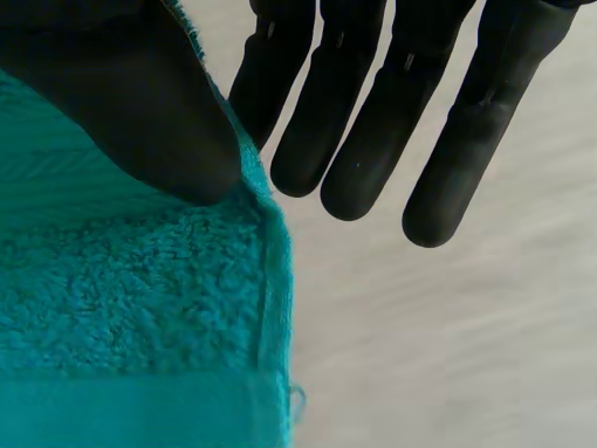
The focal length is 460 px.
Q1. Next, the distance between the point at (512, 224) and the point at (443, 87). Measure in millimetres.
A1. around 202 mm

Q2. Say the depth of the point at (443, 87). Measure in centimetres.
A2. around 55.9 cm

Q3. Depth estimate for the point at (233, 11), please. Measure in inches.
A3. around 20.5 in

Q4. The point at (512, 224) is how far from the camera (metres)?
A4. around 0.607 m

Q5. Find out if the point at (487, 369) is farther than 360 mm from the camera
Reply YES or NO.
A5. YES

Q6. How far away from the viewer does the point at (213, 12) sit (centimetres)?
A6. around 51.9 cm

